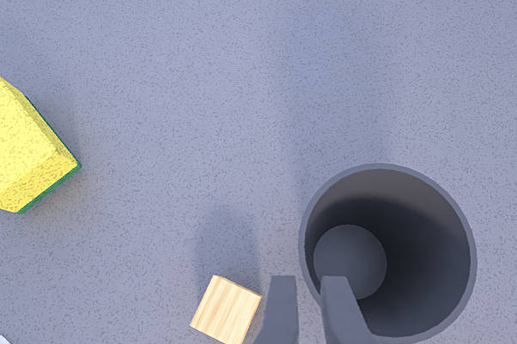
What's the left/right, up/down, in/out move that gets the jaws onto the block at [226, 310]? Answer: 41 millimetres to the left, 77 millimetres down, 82 millimetres forward
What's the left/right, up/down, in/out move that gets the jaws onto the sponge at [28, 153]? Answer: 178 millimetres to the left, 7 millimetres up, 135 millimetres forward
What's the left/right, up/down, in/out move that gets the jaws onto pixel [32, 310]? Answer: 179 millimetres to the left, 98 millimetres down, 106 millimetres forward
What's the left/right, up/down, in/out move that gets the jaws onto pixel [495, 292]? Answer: 139 millimetres to the right, 86 millimetres down, 115 millimetres forward
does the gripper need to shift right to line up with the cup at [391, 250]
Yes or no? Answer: yes
